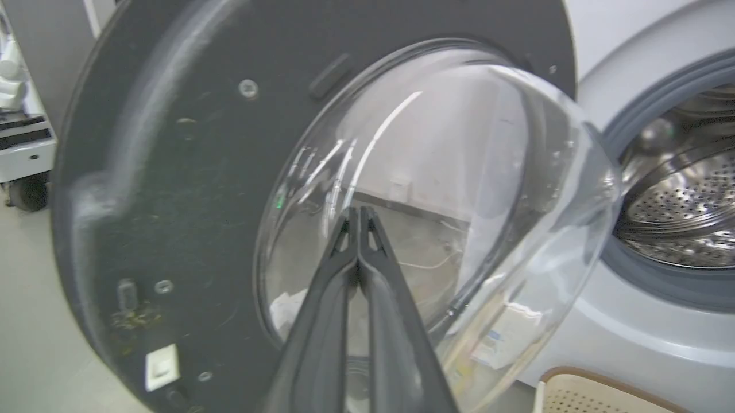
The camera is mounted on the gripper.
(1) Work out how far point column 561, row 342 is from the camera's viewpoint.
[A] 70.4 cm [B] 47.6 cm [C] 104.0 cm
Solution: [B] 47.6 cm
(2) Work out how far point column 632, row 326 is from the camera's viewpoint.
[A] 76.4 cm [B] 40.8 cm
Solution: [B] 40.8 cm
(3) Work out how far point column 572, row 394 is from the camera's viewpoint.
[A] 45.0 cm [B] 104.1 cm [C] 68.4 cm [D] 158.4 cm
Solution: [A] 45.0 cm
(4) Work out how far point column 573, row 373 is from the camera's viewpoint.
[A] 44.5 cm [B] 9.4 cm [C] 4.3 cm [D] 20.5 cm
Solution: [A] 44.5 cm
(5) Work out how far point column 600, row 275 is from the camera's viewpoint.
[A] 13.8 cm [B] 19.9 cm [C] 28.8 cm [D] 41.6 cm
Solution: [D] 41.6 cm
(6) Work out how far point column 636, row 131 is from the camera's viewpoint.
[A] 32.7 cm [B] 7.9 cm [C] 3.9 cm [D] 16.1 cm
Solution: [A] 32.7 cm
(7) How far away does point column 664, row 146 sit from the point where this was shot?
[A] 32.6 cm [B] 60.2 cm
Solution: [A] 32.6 cm
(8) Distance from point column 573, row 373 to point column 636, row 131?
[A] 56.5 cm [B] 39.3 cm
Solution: [B] 39.3 cm
